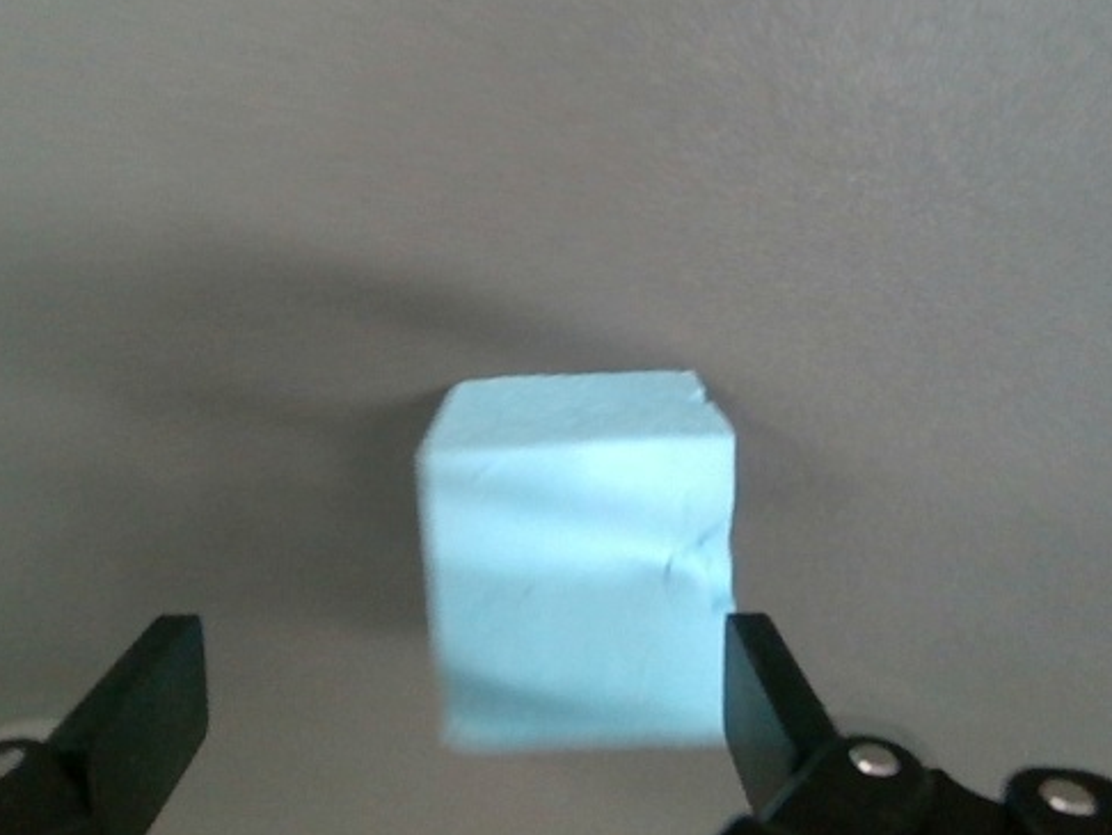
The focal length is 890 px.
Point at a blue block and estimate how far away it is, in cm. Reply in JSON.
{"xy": [573, 490], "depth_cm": 16.5}
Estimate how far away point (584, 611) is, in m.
0.167
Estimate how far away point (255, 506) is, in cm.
23.8
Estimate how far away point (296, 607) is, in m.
0.243
